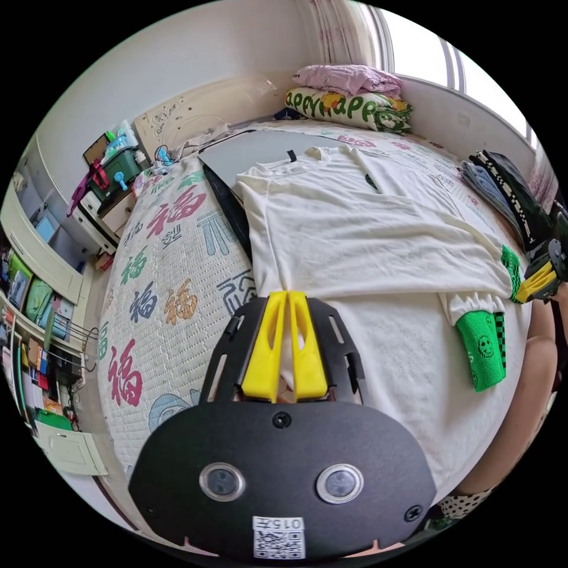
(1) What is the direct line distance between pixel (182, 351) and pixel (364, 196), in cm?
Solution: That's roughly 60.8 cm.
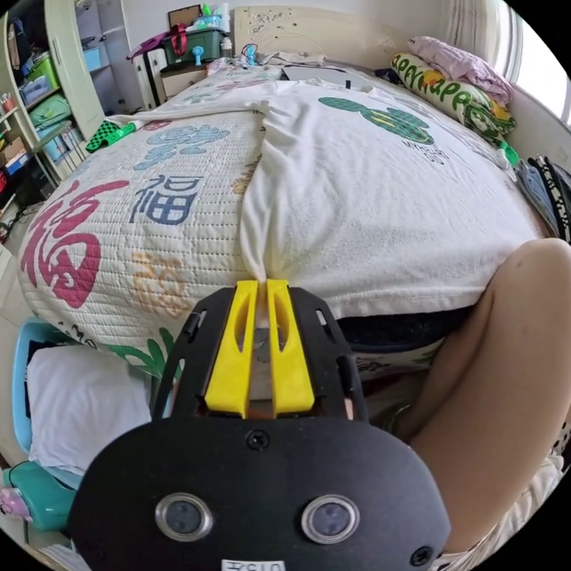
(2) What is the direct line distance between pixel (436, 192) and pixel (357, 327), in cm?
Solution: That's roughly 33.3 cm.
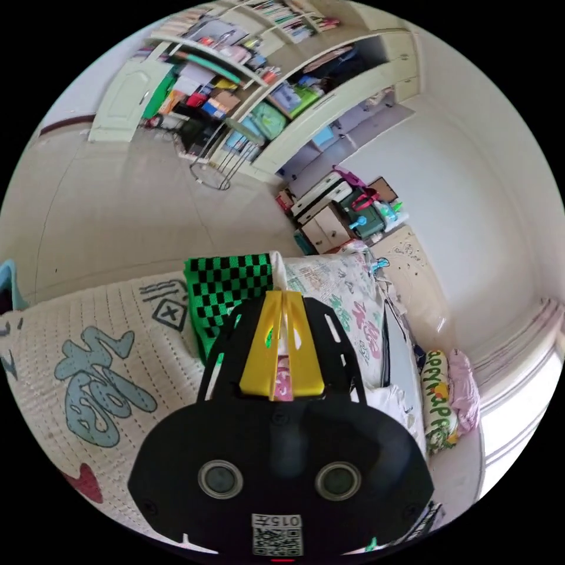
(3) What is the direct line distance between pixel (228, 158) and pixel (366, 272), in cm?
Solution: That's roughly 274.1 cm.
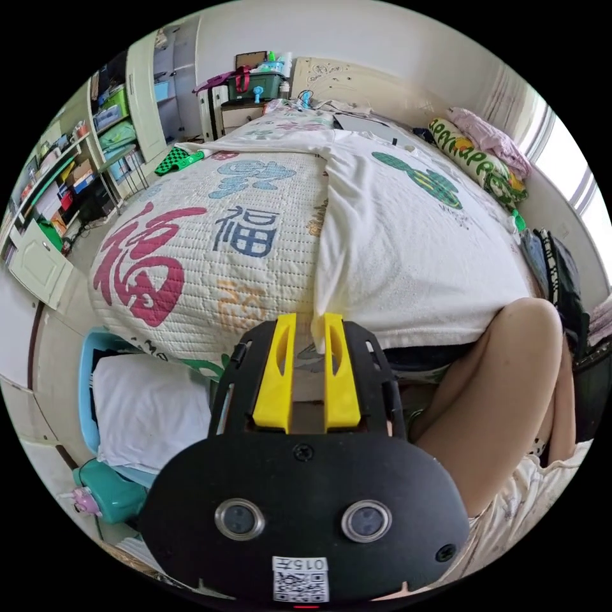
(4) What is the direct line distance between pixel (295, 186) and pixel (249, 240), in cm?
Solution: That's roughly 25.6 cm.
